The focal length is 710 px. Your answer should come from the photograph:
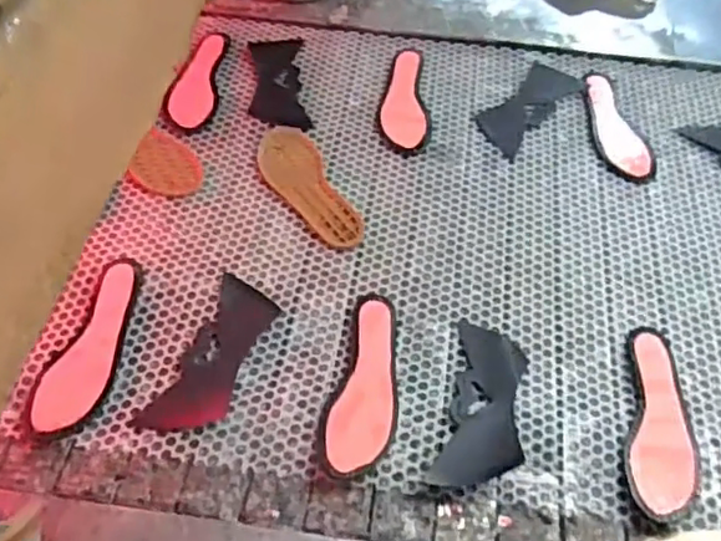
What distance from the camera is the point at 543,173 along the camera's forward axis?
40.43 inches

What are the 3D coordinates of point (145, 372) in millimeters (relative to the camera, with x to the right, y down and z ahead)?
(-247, 117, 822)

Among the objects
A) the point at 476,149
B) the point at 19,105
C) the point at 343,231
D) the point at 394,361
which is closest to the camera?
the point at 19,105

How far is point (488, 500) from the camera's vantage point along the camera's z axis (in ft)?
2.447

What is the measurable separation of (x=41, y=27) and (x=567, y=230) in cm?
68.0

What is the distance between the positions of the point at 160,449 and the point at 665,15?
1.088 metres

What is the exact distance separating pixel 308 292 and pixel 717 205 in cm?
59.4

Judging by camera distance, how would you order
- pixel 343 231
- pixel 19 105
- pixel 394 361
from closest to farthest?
pixel 19 105, pixel 394 361, pixel 343 231

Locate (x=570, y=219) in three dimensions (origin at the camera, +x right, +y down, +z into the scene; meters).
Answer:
(0.293, -0.071, 0.978)

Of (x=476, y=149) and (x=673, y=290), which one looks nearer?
(x=673, y=290)

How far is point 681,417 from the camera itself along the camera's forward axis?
786 millimetres

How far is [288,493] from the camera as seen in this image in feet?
2.440

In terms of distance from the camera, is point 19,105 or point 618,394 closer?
point 19,105

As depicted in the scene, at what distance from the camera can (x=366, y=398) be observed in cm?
79.2

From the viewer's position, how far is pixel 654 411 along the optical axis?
0.794 m

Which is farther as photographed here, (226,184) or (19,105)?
(226,184)

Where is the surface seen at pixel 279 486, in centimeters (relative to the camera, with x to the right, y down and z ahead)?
(-8.4, 22.6, 74.7)

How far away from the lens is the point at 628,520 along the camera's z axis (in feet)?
2.401

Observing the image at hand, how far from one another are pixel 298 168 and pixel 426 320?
303 mm

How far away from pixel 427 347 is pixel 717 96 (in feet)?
2.255

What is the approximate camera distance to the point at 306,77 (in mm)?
1125

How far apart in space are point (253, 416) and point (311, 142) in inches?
17.35

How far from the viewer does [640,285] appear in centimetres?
91.5
